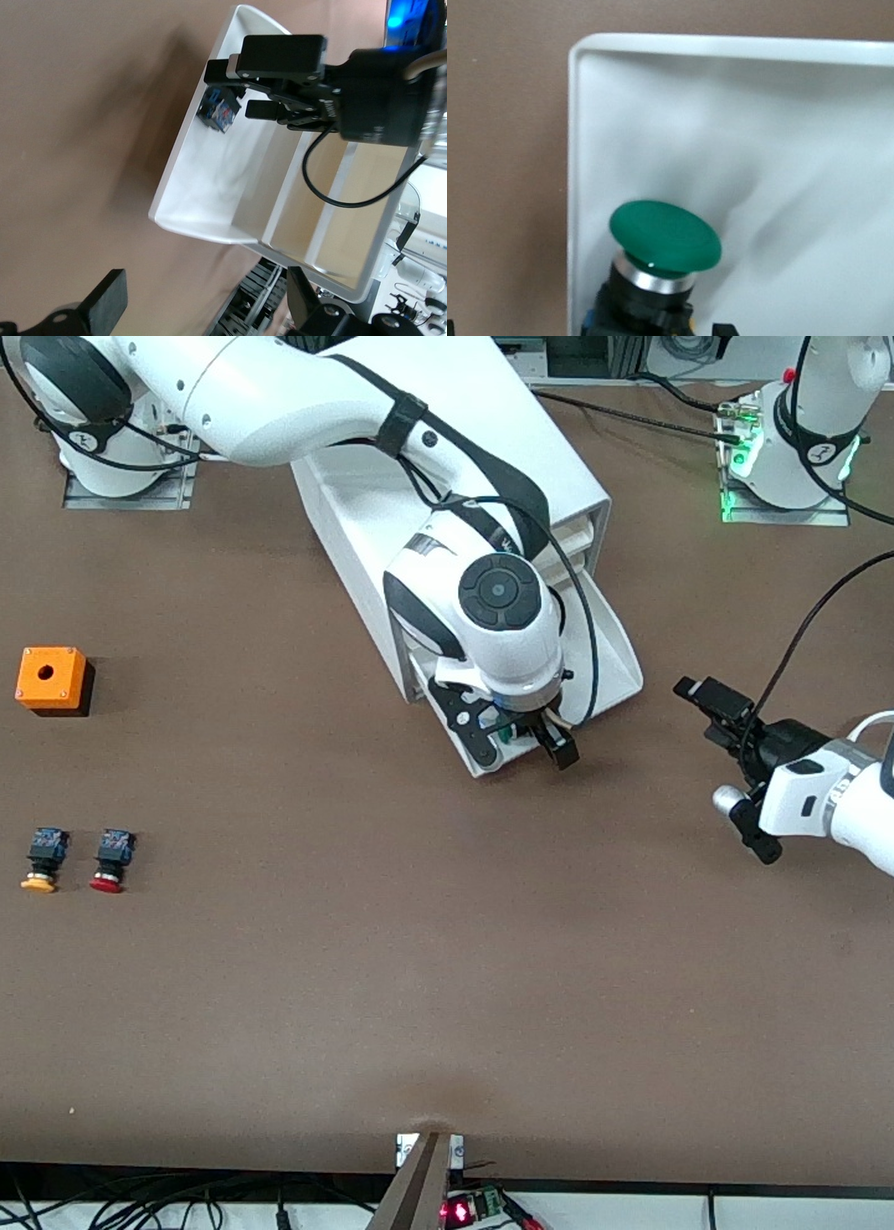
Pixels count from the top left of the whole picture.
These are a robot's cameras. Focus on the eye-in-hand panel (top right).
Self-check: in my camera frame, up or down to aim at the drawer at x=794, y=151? up
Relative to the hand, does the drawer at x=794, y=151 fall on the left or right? right
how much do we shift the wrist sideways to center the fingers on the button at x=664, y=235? 2.7 centimetres to the right
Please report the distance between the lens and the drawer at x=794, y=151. about 14.9 centimetres
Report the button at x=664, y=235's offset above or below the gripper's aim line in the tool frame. 4.1 centimetres up
